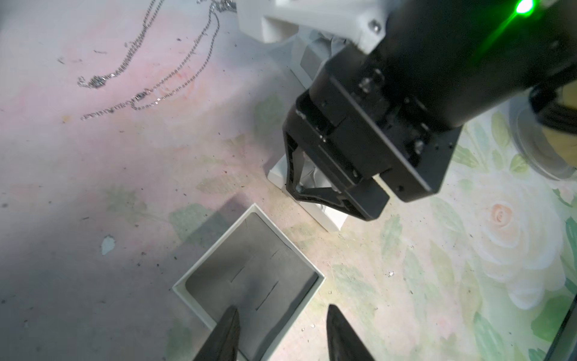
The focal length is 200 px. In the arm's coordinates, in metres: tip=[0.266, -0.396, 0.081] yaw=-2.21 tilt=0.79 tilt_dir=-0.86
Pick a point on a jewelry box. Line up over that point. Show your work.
Jewelry box: pixel (287, 318)
Where the gripper would land: (268, 293)
Error right in the picture ≈ 0.014 m
Error up in the picture ≈ -0.015 m
Picture right, in the arm's axes = (cos(yaw), sin(yaw)) = (cos(-2.21), sin(-2.21)) = (-0.597, -0.803)
Picture up, in the arm's axes = (-sin(yaw), cos(yaw)) = (0.803, -0.597)
Move = error right × picture right + error up × picture up = 0.014 × (-0.597, -0.803) + (-0.015) × (0.803, -0.597) = (-0.020, -0.002) m
Target = tip + move = (0.266, -0.396) + (-0.020, -0.002) = (0.246, -0.398) m
Length of the move = √((-0.020)² + (-0.002)²) = 0.02010 m
Already lined up (within 0.02 m)? 0.02010 ≥ 0.02, so no
